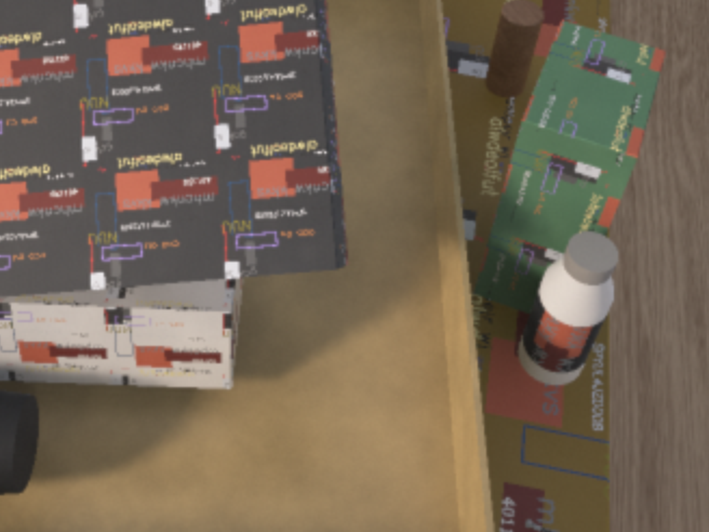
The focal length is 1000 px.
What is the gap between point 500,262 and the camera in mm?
665

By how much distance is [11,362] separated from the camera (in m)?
0.60

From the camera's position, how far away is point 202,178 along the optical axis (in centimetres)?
52.3

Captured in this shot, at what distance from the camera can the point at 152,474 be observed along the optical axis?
0.60 metres

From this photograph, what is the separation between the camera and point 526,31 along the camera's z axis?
768 millimetres

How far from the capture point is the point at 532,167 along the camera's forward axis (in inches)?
23.22

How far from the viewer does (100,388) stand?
63.3 centimetres

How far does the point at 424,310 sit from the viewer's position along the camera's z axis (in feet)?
2.25

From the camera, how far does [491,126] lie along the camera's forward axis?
80.5cm
